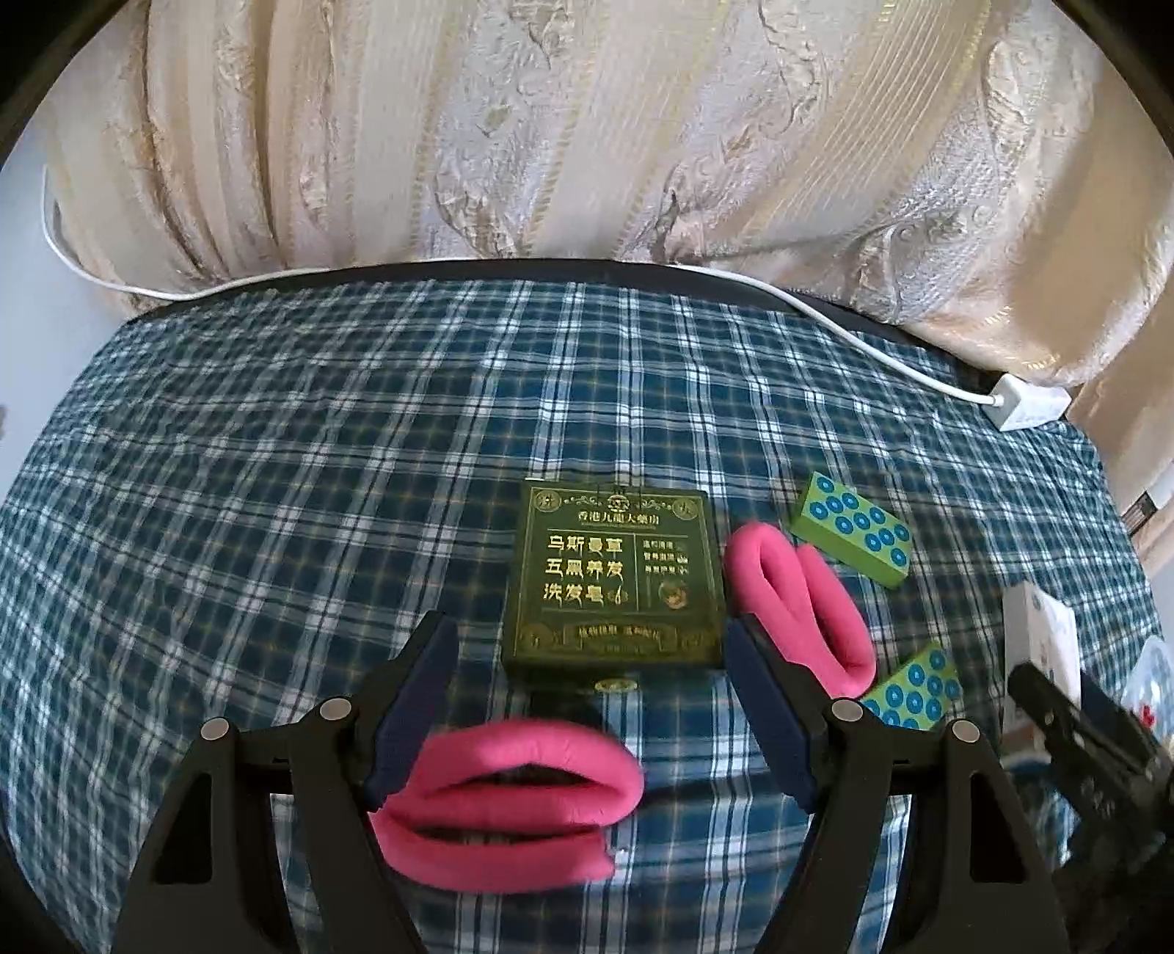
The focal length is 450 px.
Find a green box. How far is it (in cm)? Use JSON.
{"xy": [617, 580], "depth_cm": 13.2}
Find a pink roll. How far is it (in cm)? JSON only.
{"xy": [507, 793], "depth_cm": 10.7}
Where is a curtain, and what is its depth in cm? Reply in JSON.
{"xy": [588, 133], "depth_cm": 23.6}
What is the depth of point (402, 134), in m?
0.222
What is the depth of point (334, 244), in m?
0.306
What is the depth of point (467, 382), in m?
0.228
